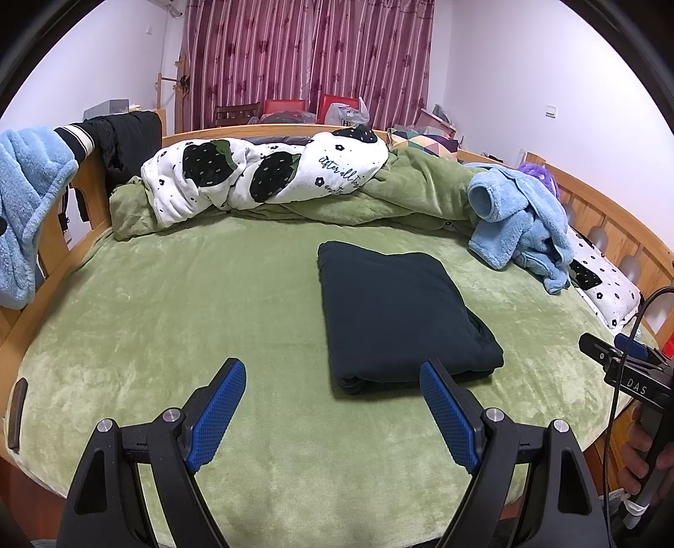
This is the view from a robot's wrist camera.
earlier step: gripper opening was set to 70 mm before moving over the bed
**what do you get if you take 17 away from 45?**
it's 28

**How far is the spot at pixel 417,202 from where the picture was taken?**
about 0.693 m

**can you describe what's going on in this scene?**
it's a bedroom seen from above the foot of a wooden bed with a soft green cover, and a dark folded piece of fabric lies on it. rumpled bedding and light blue fuzzy cloth are piled around the edges, with patterned pinkish-purple curtains behind. two black gripper jaws with blue pads are in the foreground, and a hand holding another device shows at the right.

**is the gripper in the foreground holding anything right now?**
no, its two blue-padded jaws are open with nothing gripped between them.

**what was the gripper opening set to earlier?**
70 mm

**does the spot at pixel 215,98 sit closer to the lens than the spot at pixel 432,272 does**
nope

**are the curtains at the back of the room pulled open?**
no, they're drawn closed.

